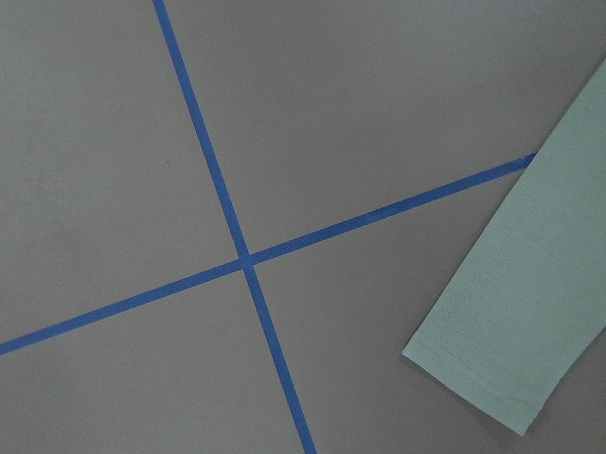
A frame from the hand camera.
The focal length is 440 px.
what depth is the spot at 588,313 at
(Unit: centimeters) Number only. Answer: 37.9
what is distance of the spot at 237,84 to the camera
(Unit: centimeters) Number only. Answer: 41.5
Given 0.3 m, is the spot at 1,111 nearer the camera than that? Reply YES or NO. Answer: NO
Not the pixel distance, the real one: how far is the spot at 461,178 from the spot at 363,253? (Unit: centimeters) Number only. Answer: 11.1
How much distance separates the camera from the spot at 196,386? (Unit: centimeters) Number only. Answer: 39.1
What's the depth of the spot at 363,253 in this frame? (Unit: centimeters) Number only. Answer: 39.4
